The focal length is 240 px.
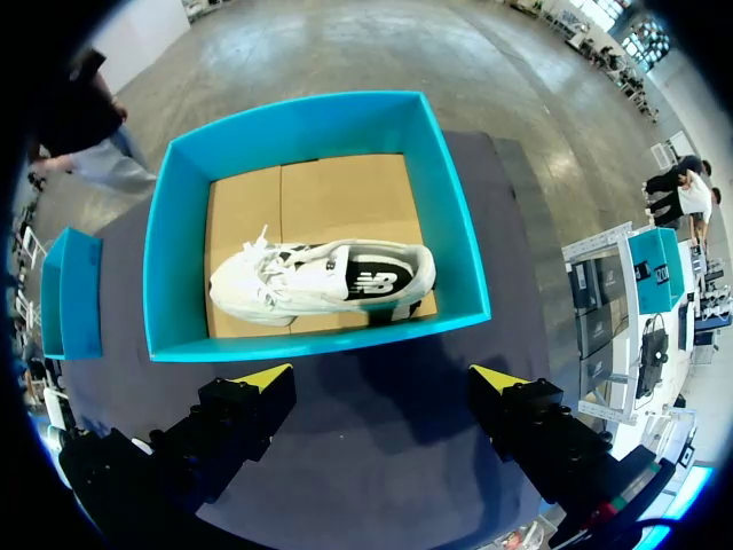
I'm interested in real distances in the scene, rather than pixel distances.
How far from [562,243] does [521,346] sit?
1.472 meters

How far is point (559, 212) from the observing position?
1.375m

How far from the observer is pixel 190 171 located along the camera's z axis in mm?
259

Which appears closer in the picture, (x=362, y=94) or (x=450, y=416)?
(x=362, y=94)

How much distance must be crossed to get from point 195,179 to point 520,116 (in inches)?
92.70

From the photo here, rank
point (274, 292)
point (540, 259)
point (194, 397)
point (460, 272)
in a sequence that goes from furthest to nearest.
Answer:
1. point (540, 259)
2. point (194, 397)
3. point (460, 272)
4. point (274, 292)

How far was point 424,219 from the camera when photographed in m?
0.340

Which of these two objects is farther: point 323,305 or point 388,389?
point 388,389

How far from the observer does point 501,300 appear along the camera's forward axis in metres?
0.364

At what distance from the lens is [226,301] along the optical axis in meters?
0.252

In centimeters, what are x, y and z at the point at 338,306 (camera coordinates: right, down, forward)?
(-4.3, 2.4, 23.0)

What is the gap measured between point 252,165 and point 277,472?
0.516 m

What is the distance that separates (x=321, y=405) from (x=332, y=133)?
1.304 feet

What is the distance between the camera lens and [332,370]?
0.319 meters

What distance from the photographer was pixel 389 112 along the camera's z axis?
0.276 metres

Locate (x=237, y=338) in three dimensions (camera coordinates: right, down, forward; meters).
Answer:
(-0.203, 0.080, 0.287)

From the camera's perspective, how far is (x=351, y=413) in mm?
313

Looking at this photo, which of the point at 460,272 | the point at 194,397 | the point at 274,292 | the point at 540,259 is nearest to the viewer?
the point at 274,292

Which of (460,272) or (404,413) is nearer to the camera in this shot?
(460,272)

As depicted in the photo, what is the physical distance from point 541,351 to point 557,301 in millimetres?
104

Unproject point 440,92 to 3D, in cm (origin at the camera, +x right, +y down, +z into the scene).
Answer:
(45.3, -148.7, 142.3)

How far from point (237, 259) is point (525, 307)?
447 mm

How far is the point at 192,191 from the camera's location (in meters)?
0.274
